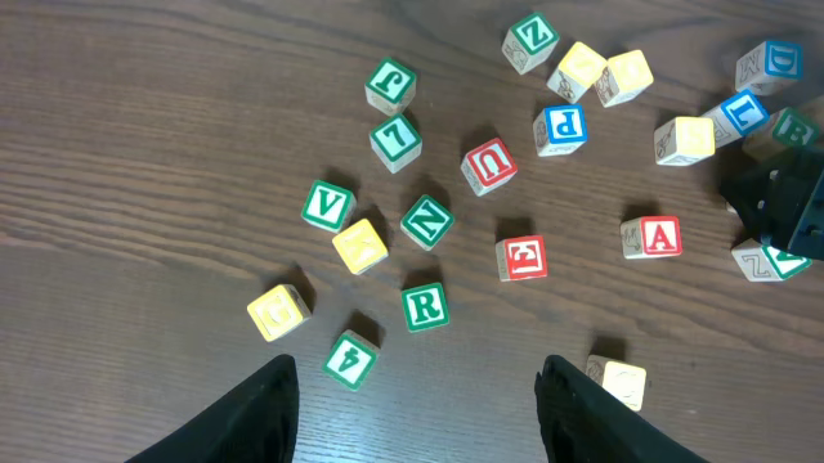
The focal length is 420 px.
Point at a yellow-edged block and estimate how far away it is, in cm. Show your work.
Location: (358, 245)
Edges: (347, 228), (372, 265)
Size in pixels = √((372 - 347)² + (265 - 228)²) = 45 px
Physical size ≈ 3.2 cm
Distance from the camera = focal length × physical size / size in pixels = 420 × 3.2 / 45 = 29.9 cm
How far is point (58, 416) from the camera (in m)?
0.308
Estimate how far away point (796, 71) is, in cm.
33.1
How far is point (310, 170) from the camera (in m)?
0.340
